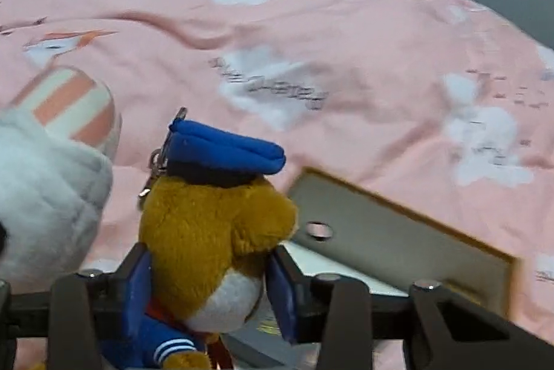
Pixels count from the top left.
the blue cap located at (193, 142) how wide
0.4 inches

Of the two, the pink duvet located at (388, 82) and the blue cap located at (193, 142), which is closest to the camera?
the blue cap

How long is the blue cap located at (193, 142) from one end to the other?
1.4 inches

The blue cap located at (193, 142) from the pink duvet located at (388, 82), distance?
18.9 inches

